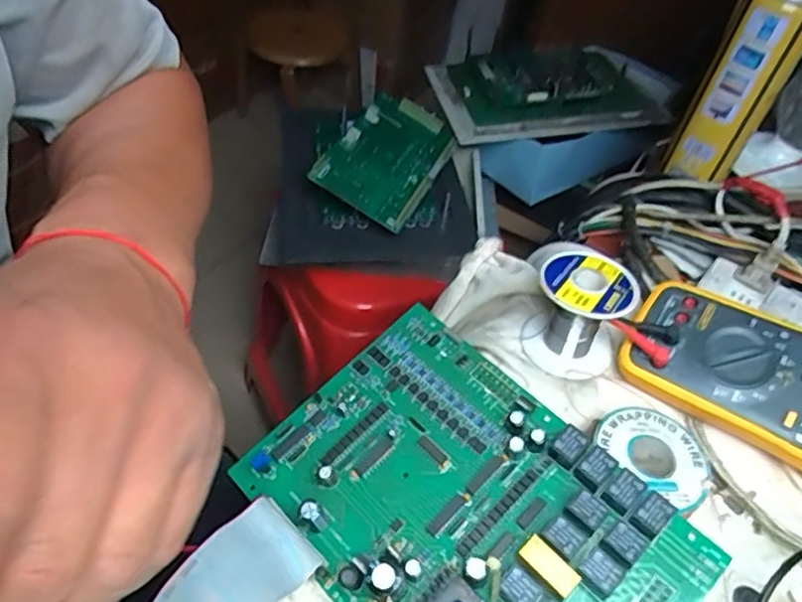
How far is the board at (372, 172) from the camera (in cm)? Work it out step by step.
Edge pixels: (318, 126), (426, 195)
True size: about 15.3 cm
Size in the image = sqrt((426 - 318)^2 + (195 - 126)^2) = 128 px
Focal length: about 620 px
Distance = focal length * true size / size in the image = 620 * 15.3 / 128 = 74.1 cm
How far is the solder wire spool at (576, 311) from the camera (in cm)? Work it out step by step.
Edge pixels: (574, 242), (574, 379)
True size: about 9.5 cm
Size in the image = 379 - 242 = 137 px
Distance = focal length * true size / size in the image = 620 * 9.5 / 137 = 43.0 cm
